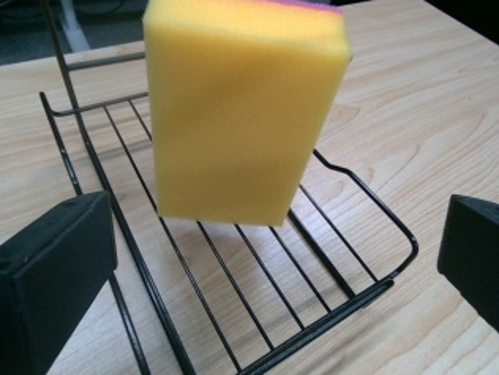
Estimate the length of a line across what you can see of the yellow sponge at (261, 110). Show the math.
Real size ≈ 6.8 cm
Edge pixels: (150, 110), (329, 110)
Size in the image = 329 − 150 = 179 px
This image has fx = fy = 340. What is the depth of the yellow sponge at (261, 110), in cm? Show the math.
Distance = focal length × real size ÷ size in the image = 340 × 6.8 ÷ 179 = 12.9 cm
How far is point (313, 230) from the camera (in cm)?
23.7
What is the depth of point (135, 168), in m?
0.245
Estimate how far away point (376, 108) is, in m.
0.334
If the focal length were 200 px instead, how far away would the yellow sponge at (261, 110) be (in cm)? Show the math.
Distance = focal length × real size ÷ size in the image = 200 × 6.8 ÷ 179 = 7.6 cm
